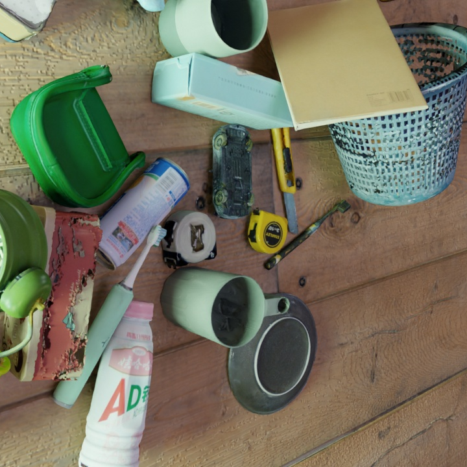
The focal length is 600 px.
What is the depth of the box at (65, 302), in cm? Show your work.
Endpoints: (62, 211), (37, 380)
Actual size ≈ 17.2 cm
Apparent size = √((62 - 37)² + (380 - 211)²) = 171 px
Depth = focal length · actual size / apparent size = 600 · 17.2 / 171 = 60.4 cm
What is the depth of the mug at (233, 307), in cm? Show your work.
Endpoints: (164, 282), (262, 323)
Actual size ≈ 13.0 cm
Apparent size = √((262 - 164)² + (323 - 282)²) = 106 px
Depth = focal length · actual size / apparent size = 600 · 13.0 / 106 = 73.6 cm
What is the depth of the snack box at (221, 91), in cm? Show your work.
Endpoints: (152, 74), (290, 112)
Actual size ≈ 17.2 cm
Apparent size = √((290 - 152)² + (112 - 74)²) = 143 px
Depth = focal length · actual size / apparent size = 600 · 17.2 / 143 = 72.2 cm
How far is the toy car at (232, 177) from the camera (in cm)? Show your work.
Endpoints: (230, 124), (232, 219)
Actual size ≈ 12.1 cm
Apparent size = √((232 - 230)² + (219 - 124)²) = 95 px
Depth = focal length · actual size / apparent size = 600 · 12.1 / 95 = 76.4 cm
